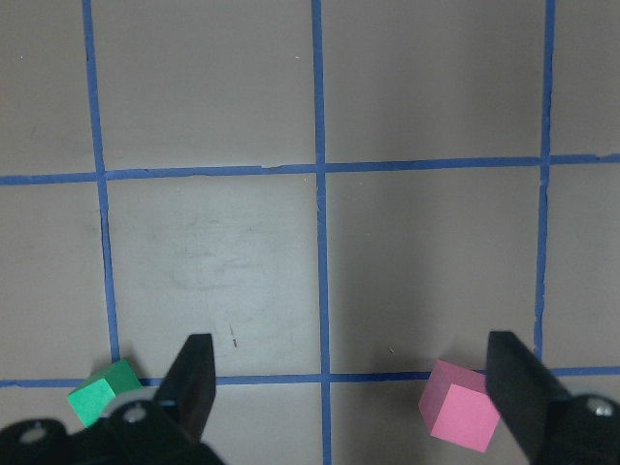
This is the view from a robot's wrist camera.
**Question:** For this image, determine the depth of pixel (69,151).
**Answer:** roughly 48.9 cm

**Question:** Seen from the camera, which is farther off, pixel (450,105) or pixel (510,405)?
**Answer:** pixel (450,105)

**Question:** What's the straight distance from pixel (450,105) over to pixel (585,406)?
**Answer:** roughly 41.9 cm

